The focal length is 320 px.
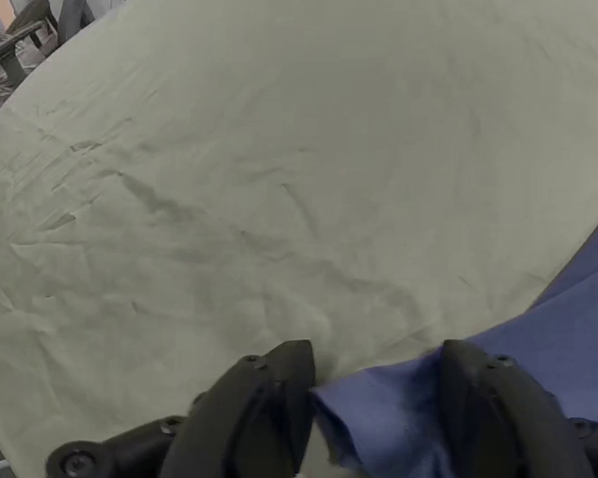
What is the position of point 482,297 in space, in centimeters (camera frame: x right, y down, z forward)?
(7.1, 2.5, 11.0)

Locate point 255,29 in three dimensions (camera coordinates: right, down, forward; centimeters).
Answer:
(-5.1, -19.3, 25.8)

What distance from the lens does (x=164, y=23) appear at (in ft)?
1.098

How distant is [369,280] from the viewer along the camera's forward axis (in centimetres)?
12.4

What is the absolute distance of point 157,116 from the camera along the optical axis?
8.56 inches

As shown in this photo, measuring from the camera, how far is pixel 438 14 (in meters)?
0.219

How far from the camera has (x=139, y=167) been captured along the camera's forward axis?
0.193 meters

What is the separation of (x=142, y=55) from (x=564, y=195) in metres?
0.399

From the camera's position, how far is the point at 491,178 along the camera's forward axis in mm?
131

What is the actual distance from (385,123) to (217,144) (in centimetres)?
9.9

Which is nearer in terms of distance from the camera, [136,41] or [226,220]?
[226,220]

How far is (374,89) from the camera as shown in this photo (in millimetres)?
178

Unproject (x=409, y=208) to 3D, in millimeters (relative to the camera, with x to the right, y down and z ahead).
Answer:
(49, -13, 136)

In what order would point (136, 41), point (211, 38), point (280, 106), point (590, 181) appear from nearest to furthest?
point (590, 181), point (280, 106), point (211, 38), point (136, 41)

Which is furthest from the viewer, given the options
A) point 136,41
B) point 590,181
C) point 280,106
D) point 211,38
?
point 136,41

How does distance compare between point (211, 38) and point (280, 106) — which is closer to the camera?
point (280, 106)

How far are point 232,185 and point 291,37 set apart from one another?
158 millimetres

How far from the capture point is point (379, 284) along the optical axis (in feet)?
0.402

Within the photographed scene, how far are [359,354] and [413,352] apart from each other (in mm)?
21

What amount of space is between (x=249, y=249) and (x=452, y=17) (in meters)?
0.261

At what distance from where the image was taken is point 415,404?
0.399 ft

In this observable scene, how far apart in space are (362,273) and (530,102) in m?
0.151

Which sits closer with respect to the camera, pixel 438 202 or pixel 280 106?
pixel 438 202
